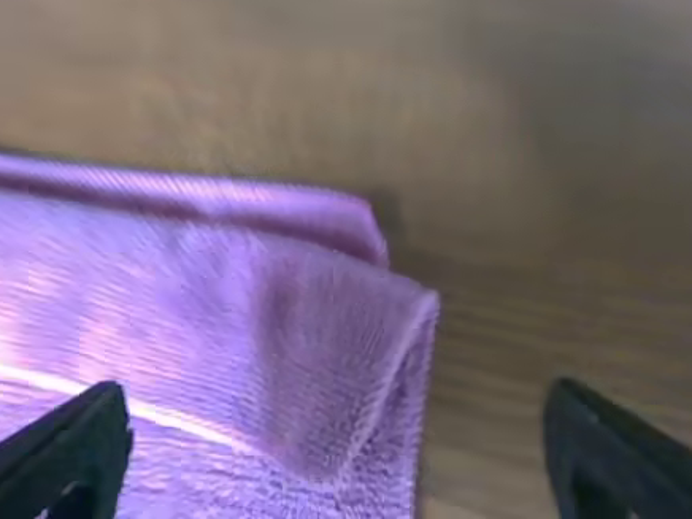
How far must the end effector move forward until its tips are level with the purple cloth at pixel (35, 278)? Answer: 6.6 cm
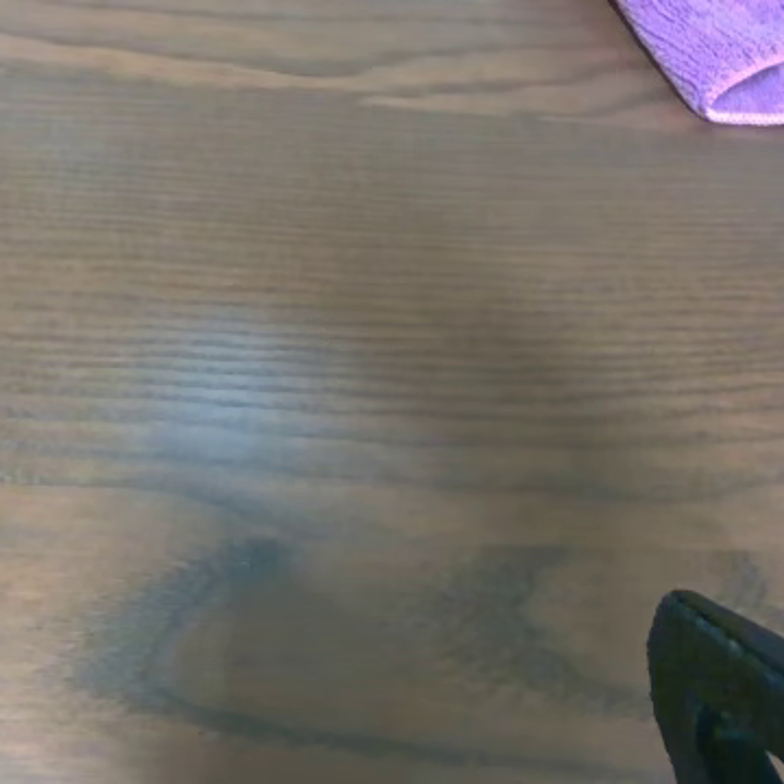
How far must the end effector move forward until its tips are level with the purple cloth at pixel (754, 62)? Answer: 25.8 cm
